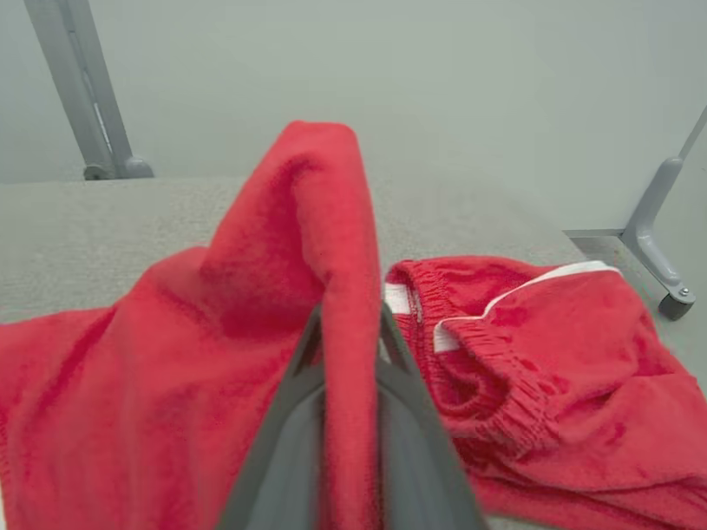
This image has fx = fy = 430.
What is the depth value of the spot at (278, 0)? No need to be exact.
The camera is 58 centimeters from the spot at (278, 0).
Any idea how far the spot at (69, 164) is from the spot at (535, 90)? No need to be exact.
Roughly 77 centimeters.
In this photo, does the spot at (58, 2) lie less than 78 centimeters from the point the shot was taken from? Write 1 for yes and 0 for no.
1
